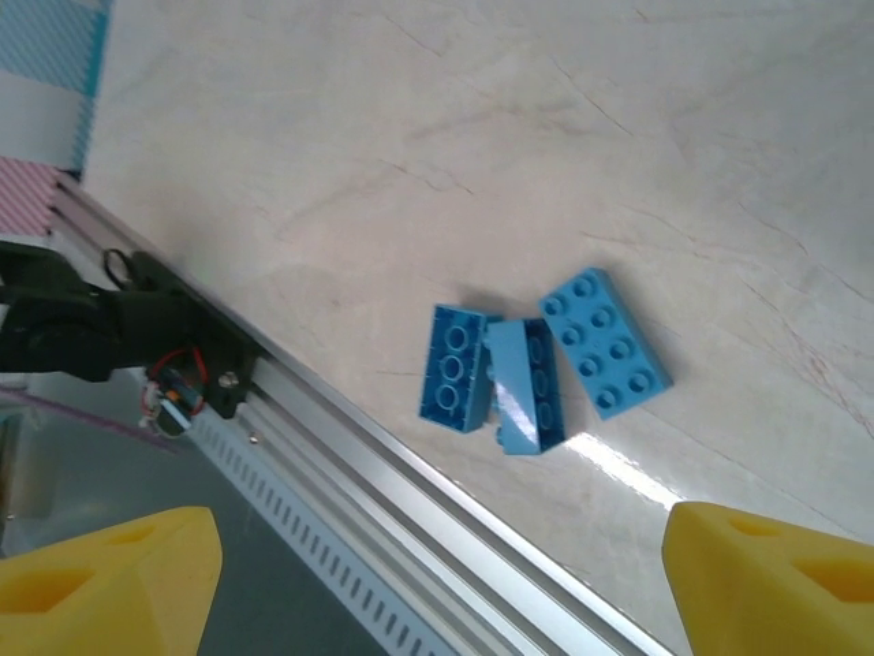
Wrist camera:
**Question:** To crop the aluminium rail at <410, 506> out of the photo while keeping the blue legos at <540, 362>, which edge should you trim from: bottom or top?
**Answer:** Bottom.

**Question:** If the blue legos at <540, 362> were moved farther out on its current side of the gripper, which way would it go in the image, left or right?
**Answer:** Right.

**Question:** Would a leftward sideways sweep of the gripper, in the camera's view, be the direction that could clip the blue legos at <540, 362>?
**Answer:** No.

